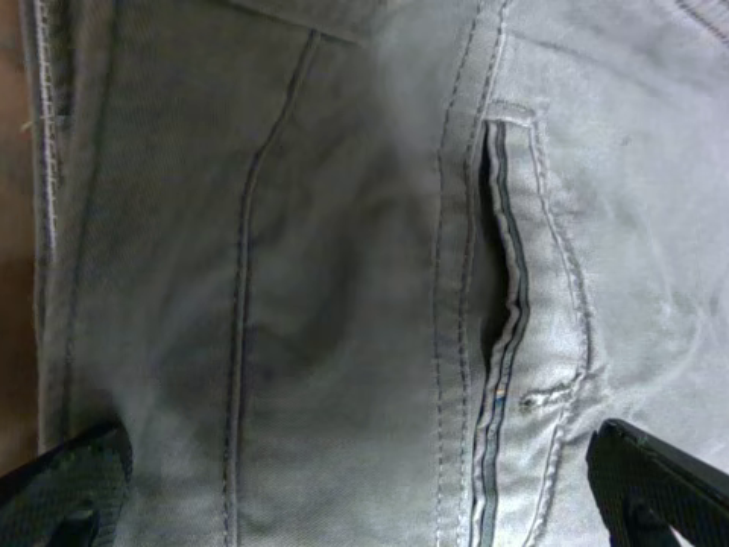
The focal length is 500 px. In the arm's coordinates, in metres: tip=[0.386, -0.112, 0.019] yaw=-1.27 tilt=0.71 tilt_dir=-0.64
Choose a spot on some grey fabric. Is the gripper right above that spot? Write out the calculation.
Grey fabric: pixel (441, 225)
Going straight down, the gripper lands at: (298, 414)
Gap right in the picture ≈ 0.046 m
Gap up in the picture ≈ 0.044 m
Picture right, in the arm's axes = (cos(yaw), sin(yaw)) = (cos(-1.27), sin(-1.27)) = (0.296, -0.955)
Picture up, in the arm's axes = (-sin(yaw), cos(yaw)) = (0.955, 0.296)
Move = gap right * picture right + gap up * picture up = 0.046 * (0.296, -0.955) + 0.044 * (0.955, 0.296) = (0.056, -0.031) m
Goal = tip + move = (0.386, -0.112) + (0.056, -0.031) = (0.442, -0.143) m
Length of the move = sqrt(0.056^2 + (-0.031)^2) = 0.064 m
Lined up (within 0.02 m)? 0.064 >= 0.02, so no
